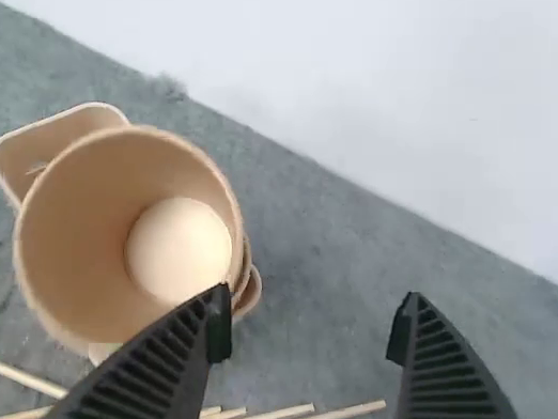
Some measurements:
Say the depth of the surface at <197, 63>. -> about 46.8 cm
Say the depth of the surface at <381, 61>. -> about 40.3 cm
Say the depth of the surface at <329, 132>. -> about 47.7 cm
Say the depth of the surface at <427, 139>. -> about 44.5 cm
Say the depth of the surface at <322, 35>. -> about 40.3 cm
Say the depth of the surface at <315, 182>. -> about 49.5 cm
